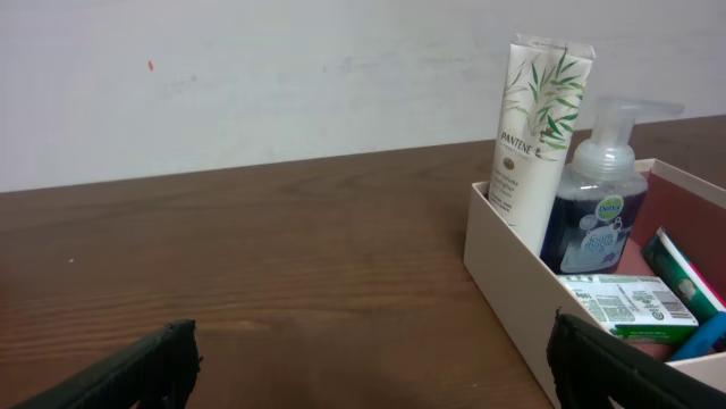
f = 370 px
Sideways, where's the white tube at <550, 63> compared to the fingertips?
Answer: 11.9 cm to the right
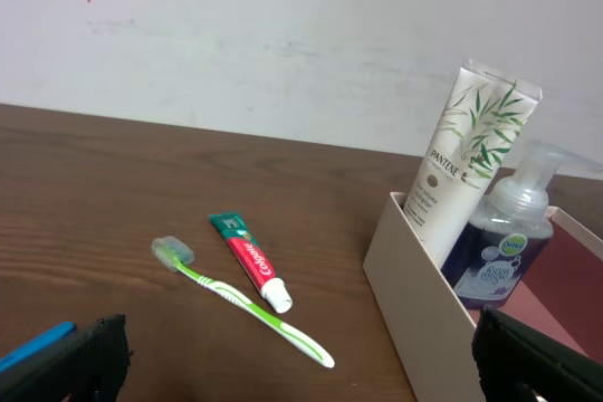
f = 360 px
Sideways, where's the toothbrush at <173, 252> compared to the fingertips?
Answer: 10.8 cm to the left
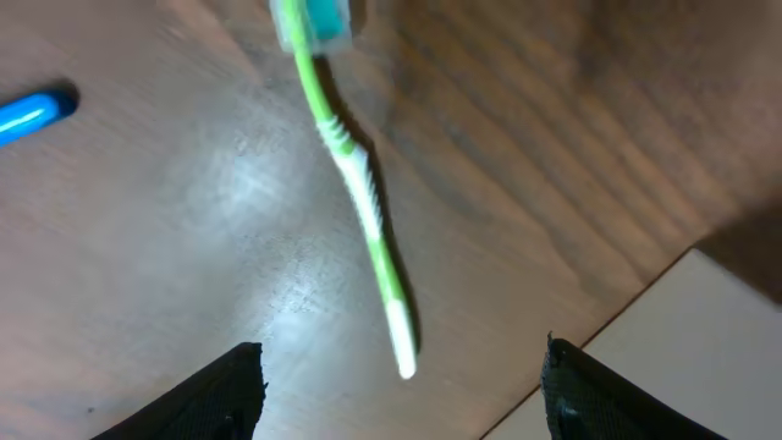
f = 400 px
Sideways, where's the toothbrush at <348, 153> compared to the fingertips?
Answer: 1.6 cm to the left
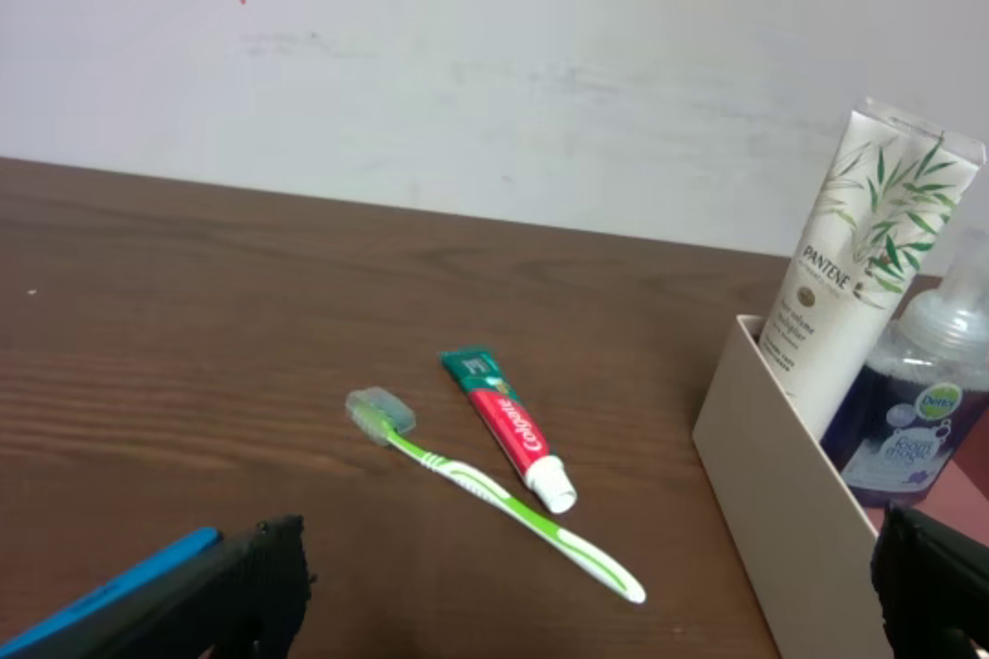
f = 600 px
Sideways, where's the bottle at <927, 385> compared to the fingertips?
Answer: 17.6 cm to the right
